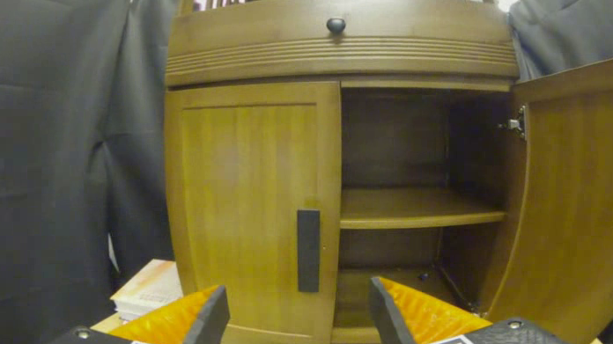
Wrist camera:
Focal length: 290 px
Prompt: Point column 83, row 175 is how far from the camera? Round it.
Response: Around 31 inches.

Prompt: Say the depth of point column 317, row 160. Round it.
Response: Point column 317, row 160 sits about 16 inches away.

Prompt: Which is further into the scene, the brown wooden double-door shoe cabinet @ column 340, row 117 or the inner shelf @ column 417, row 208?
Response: Looks like the inner shelf.

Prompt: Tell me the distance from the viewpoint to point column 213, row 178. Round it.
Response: Close to 17 inches.

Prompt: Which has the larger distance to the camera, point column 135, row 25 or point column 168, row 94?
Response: Point column 135, row 25 sits farther back.

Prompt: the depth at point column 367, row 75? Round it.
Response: Roughly 15 inches.

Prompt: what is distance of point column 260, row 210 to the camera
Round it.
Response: Approximately 17 inches.

